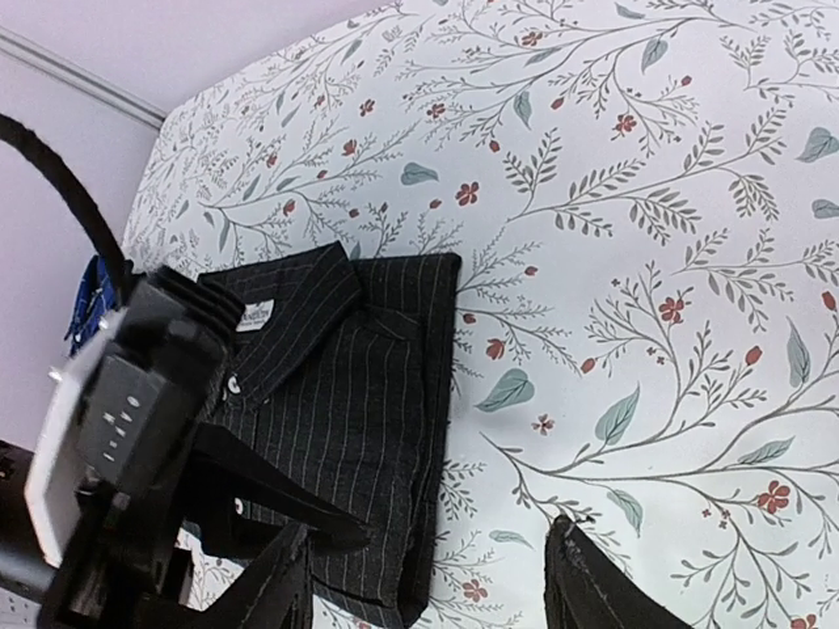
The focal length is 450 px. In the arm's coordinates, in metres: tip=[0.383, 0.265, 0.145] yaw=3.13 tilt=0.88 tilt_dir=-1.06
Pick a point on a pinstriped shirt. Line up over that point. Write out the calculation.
Pinstriped shirt: at (336, 396)
Spot straight below the gripper: (568, 479)
Offset right in the image ≈ -0.126 m
Offset up in the image ≈ 0.051 m
Image right, in the arm's axes = (cos(yaw), sin(yaw)) = (cos(3.13), sin(3.13)) = (-1.000, 0.012)
Image up, in the arm's axes = (-sin(yaw), cos(yaw)) = (-0.012, -1.000)
Move = offset right · image right + offset up · image up = -0.126 · (-1.000, 0.012) + 0.051 · (-0.012, -1.000) = (0.125, -0.053) m
New position = tip + move = (0.383, 0.265) + (0.125, -0.053) = (0.508, 0.212) m
Length of the move = √(0.125² + (-0.053)²) = 0.136 m
Lined up to begin with (within 0.02 m)? 0.136 ≥ 0.02, so no
